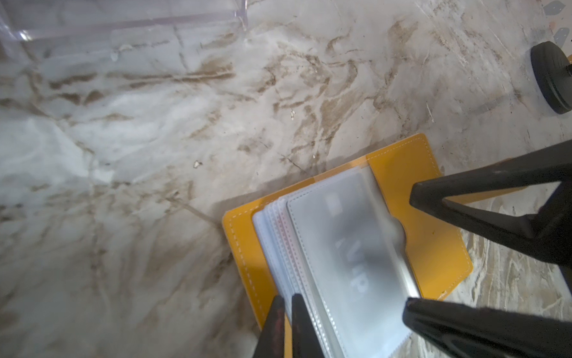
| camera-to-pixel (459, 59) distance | 24.4 cm |
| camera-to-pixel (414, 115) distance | 18.9 cm |
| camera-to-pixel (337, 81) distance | 15.9 cm |
